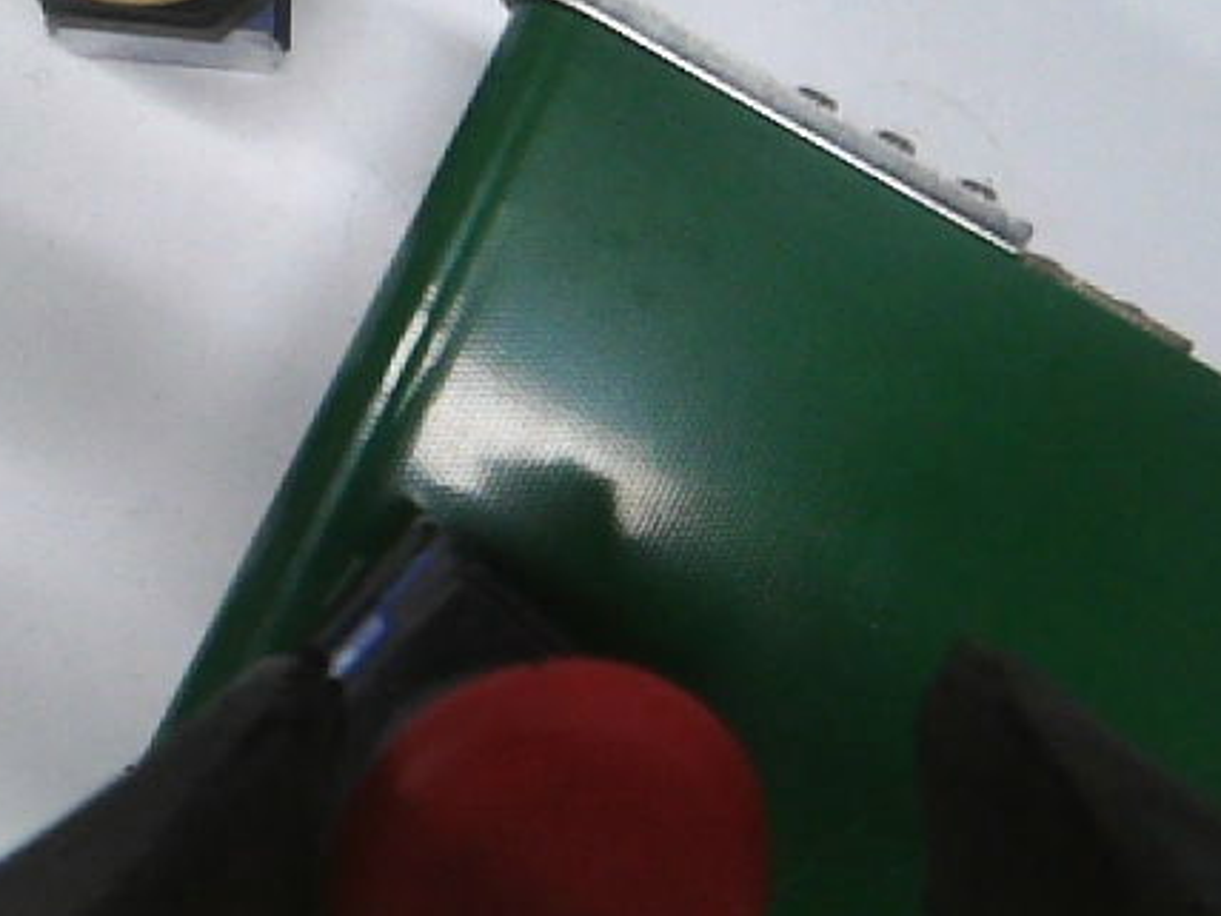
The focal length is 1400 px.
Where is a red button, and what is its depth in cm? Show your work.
Pixel: (546, 903)
Endpoints: (329, 883), (765, 883)
Apparent size = 765 - 329 = 436 px
True size ~ 3.6 cm
Distance = focal length * true size / apparent size = 1400 * 3.6 / 436 = 11.6 cm
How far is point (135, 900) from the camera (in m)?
0.082
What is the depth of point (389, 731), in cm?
15.4
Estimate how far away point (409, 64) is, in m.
0.249
